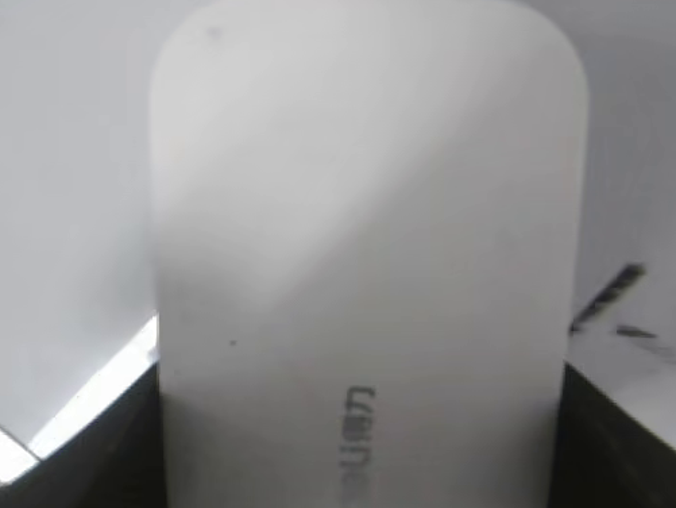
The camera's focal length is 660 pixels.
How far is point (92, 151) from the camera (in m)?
0.132
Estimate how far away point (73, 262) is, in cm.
13.9
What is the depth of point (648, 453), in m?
0.087
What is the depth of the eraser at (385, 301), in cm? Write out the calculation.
Physical size ≈ 6.0 cm
Endpoints: (158, 301), (571, 301)
Size in the image = 571 − 158 = 413 px
Depth = focal length × physical size / size in the image = 660 × 6.0 / 413 = 9.6 cm
